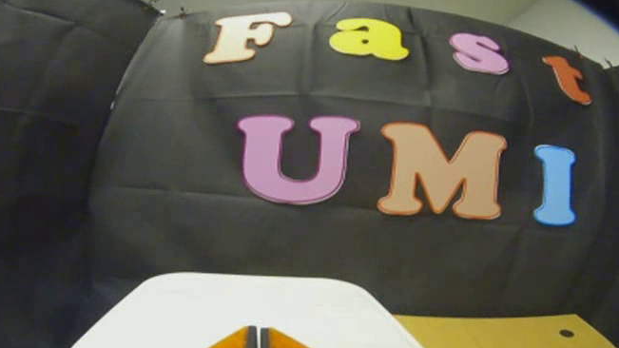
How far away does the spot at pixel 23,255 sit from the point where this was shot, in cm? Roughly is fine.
51 cm

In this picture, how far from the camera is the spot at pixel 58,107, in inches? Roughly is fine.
25 in

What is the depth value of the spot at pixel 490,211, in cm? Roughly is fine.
71 cm

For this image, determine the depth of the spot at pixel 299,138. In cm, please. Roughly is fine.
84 cm

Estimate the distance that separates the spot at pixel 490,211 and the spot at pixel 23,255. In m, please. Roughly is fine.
1.30 m

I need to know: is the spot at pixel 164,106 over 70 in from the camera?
no

